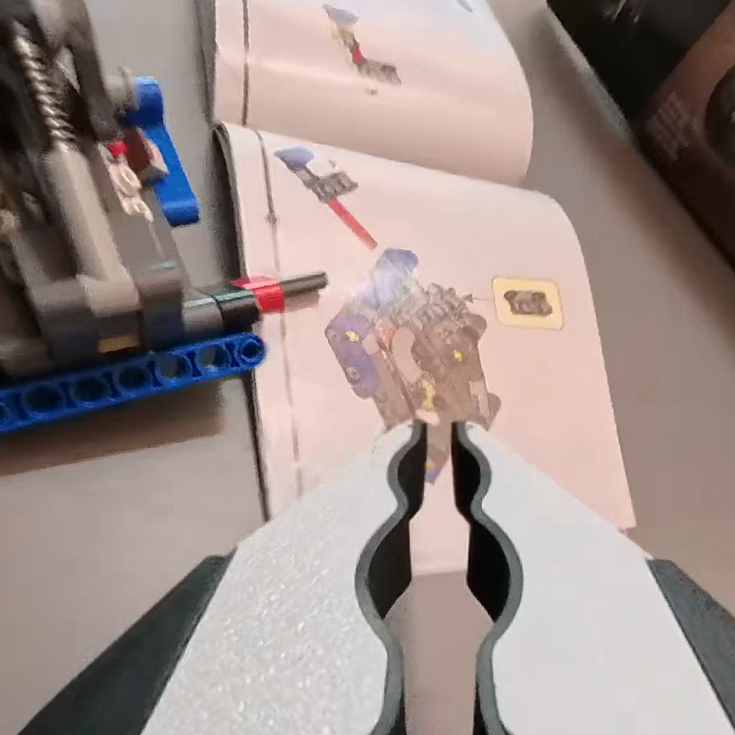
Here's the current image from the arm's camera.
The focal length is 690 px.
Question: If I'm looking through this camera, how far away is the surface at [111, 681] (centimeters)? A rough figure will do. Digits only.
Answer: 7

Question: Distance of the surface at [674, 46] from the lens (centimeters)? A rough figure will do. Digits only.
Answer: 28

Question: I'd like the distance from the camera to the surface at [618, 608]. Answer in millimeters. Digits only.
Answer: 79

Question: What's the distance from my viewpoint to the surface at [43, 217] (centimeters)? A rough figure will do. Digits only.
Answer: 15

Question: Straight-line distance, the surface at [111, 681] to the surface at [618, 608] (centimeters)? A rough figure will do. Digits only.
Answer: 6

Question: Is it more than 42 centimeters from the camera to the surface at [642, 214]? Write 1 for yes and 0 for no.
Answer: 0

